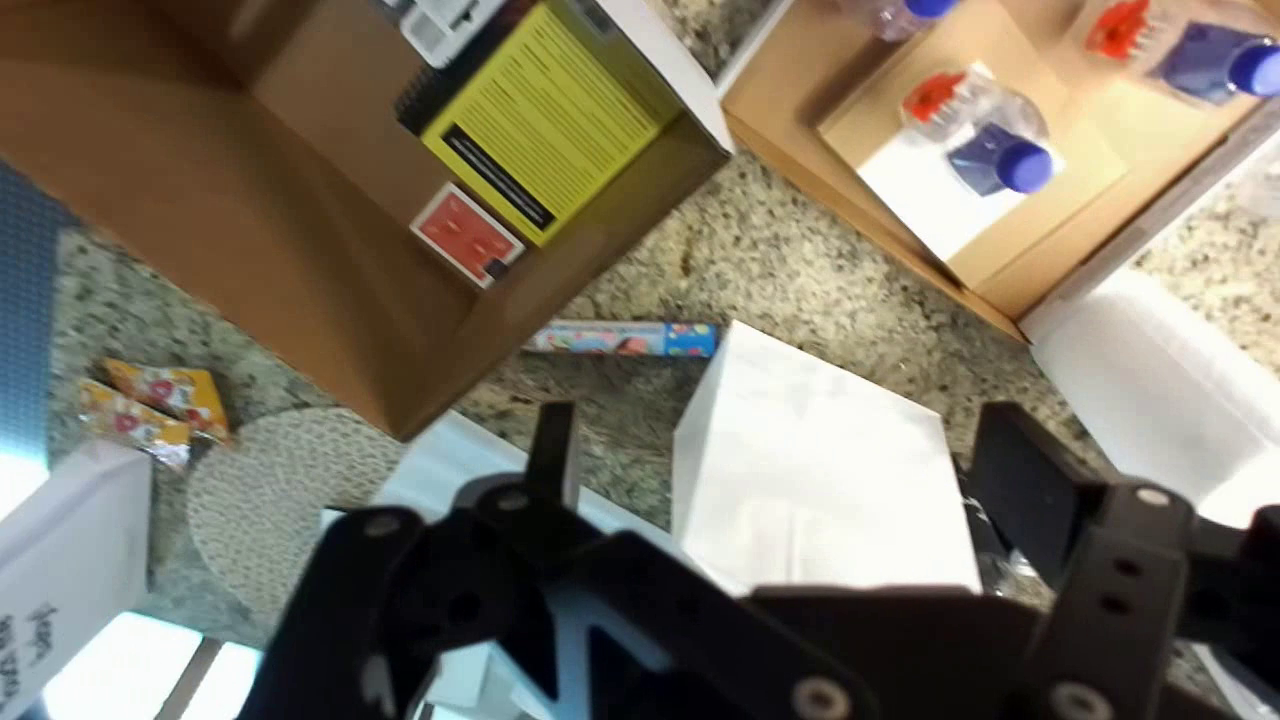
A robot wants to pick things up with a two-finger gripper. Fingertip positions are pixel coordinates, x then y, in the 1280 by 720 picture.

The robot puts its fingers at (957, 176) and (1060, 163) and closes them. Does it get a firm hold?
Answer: Yes

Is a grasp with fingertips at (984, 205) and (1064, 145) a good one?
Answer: Yes

